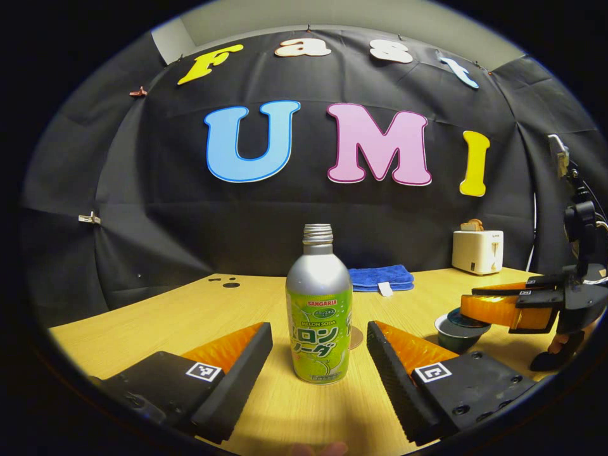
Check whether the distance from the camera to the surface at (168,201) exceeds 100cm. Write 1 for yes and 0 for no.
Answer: 0
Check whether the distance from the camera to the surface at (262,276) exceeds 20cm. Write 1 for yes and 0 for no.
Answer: 1
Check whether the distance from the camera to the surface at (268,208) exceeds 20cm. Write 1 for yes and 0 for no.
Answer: 1
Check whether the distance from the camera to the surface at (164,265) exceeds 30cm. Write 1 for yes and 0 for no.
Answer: 1
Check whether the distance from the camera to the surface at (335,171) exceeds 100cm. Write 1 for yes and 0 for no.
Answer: 0
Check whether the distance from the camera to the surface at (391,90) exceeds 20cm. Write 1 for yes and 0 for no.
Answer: 1
